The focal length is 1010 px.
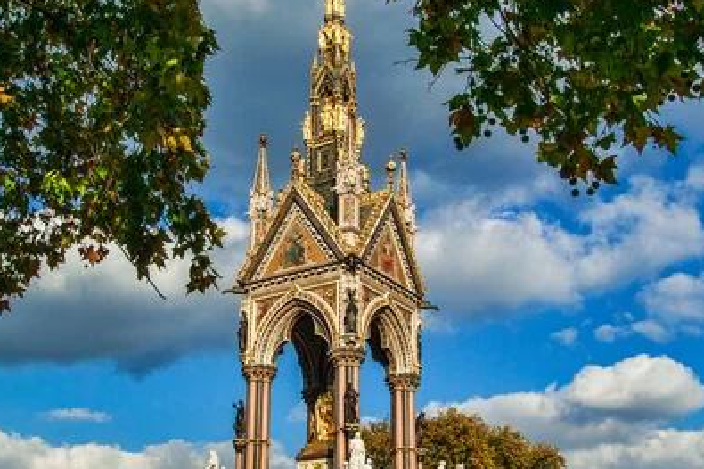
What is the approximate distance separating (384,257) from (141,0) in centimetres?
2103

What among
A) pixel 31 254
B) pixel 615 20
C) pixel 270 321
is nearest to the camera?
pixel 615 20

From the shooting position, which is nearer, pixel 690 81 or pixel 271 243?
pixel 690 81

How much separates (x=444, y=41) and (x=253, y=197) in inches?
896

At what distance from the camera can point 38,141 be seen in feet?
33.4

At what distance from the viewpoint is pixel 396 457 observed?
27.8 meters

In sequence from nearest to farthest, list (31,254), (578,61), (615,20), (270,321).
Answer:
(615,20), (578,61), (31,254), (270,321)

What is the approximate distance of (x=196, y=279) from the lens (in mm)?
9307

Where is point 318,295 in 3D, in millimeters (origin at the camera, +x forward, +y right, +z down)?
(28262, -956, 1709)

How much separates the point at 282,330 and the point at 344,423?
405 cm

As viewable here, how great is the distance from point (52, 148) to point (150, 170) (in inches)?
73.7

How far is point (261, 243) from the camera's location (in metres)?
29.9

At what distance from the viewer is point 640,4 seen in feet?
22.5

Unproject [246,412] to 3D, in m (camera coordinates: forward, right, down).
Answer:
(28.12, -2.96, 5.03)

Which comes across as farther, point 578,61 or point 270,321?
point 270,321

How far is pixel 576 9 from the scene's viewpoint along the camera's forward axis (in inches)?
327

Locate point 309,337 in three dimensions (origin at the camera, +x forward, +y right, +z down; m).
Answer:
(30.79, -1.32, 3.18)

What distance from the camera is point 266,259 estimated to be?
97.4 ft

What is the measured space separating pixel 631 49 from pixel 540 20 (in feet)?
2.83

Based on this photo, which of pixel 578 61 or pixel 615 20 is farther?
pixel 578 61

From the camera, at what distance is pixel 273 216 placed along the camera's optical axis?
1173 inches

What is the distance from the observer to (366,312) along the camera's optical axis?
27.9 m

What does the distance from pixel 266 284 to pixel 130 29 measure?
21224 mm
